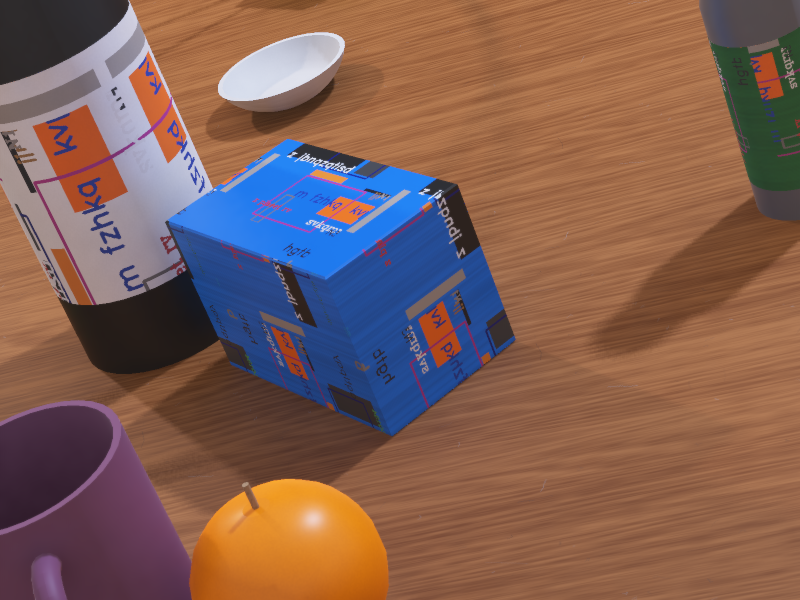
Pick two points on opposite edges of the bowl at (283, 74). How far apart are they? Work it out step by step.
Physical span: about 7.3 cm
Edges: (221, 95), (342, 55)
Span in pixels = sqrt((342 - 221)^2 + (95 - 55)^2) = 127 px
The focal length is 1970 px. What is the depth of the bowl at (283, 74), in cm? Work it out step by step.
Distance = focal length * physical span / span in pixels = 1970 * 7.3 / 127 = 113.2 cm
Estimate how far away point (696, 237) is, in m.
0.852
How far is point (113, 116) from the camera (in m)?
0.861
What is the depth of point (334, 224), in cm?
79.9
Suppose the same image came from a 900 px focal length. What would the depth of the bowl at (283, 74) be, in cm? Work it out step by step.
Distance = focal length * physical span / span in pixels = 900 * 7.3 / 127 = 51.7 cm
